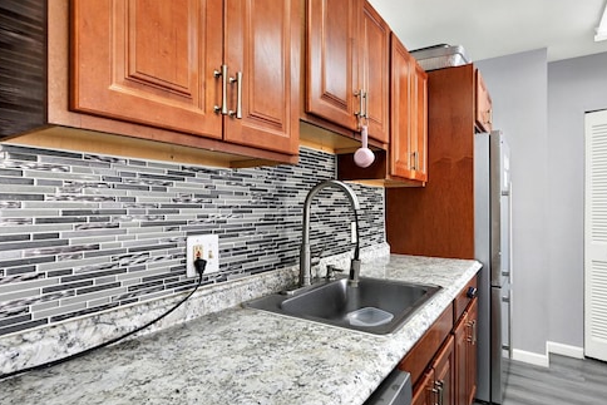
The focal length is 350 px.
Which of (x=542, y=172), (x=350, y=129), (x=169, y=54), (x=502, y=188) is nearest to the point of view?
(x=169, y=54)

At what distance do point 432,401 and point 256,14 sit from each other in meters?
1.29

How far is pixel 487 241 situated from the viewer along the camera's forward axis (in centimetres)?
208

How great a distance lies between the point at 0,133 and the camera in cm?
76

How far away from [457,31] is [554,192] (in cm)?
163

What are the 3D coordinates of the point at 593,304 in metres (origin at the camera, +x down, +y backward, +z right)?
(0.85, -2.66, 2.42)

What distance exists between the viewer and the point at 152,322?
0.98 m

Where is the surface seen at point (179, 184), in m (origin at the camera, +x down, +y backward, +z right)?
(-0.05, -1.10, -0.36)

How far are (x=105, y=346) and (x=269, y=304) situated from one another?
1.60ft

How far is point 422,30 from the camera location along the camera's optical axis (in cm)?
247

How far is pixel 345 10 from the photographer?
1355 millimetres

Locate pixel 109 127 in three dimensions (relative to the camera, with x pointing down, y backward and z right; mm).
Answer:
(-136, -683, -347)

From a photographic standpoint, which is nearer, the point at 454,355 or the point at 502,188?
the point at 454,355

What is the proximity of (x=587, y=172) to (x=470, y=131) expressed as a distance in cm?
143

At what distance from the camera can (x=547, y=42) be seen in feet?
8.33

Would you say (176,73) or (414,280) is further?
(414,280)

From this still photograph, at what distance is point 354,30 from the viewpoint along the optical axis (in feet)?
4.63

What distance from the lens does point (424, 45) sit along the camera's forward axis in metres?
2.71

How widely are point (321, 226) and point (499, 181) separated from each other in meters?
1.19

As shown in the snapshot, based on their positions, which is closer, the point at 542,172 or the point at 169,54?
the point at 169,54

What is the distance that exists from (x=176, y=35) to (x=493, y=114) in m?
2.88

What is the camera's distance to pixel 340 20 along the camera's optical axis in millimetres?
1323

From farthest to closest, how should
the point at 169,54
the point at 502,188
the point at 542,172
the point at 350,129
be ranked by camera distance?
the point at 542,172
the point at 502,188
the point at 350,129
the point at 169,54
